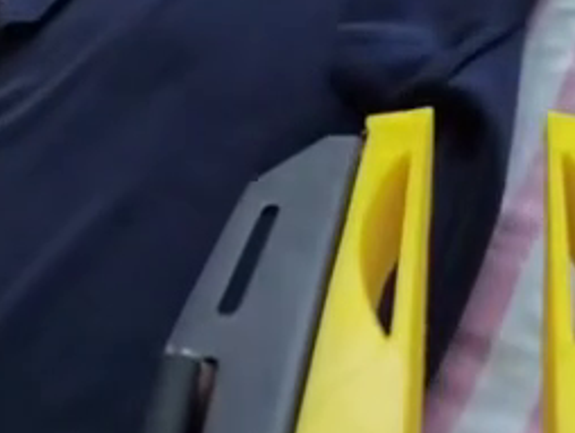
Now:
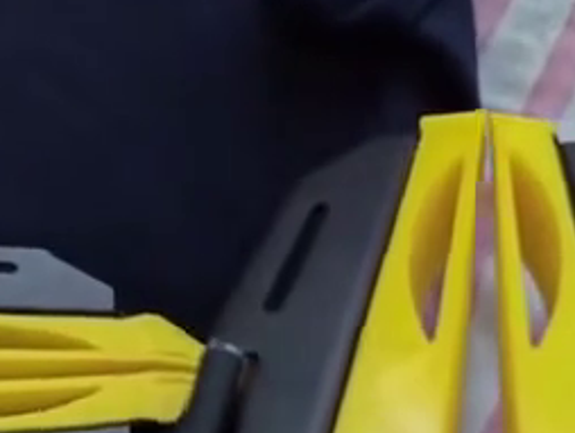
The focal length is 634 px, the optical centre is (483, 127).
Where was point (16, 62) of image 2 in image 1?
[137, 183]
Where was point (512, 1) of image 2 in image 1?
out of view
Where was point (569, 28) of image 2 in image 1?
out of view
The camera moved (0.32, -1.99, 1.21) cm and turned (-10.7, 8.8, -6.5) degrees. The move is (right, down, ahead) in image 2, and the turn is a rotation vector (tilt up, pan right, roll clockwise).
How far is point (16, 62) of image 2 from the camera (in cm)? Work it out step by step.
Same point in image 1: (137, 183)
Lens distortion: too large to triangulate
Depth by eye ≈ 31.5 cm
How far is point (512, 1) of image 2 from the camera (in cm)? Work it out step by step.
Same point in image 1: out of view, so can't triangulate
Depth by eye ≈ 29.2 cm
